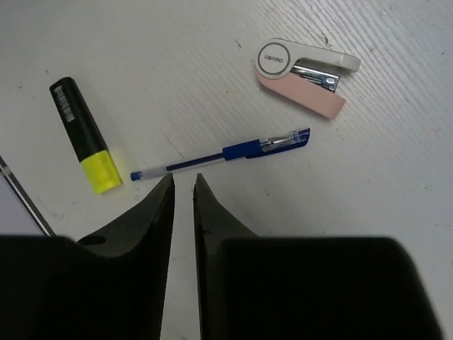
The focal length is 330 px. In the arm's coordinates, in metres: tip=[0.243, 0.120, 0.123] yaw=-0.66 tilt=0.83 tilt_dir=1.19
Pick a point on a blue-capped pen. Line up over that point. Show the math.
Blue-capped pen: pixel (261, 147)
Going straight down, the gripper lands at: (229, 154)
Offset right in the picture: about 0.023 m
Offset up in the picture: about 0.006 m
Picture right, in the arm's axes = (cos(yaw), sin(yaw)) = (cos(-0.66), sin(-0.66)) = (0.790, -0.613)
Picture up, in the arm's axes = (-sin(yaw), cos(yaw)) = (0.613, 0.790)
Move = offset right * picture right + offset up * picture up = 0.023 * (0.790, -0.613) + 0.006 * (0.613, 0.790) = (0.022, -0.009) m
Goal = tip + move = (0.243, 0.120) + (0.022, -0.009) = (0.265, 0.111) m
Distance to move = sqrt(0.022^2 + (-0.009)^2) = 0.024 m
Lined up before moving (within 0.02 m)? 0.024 >= 0.02, so no
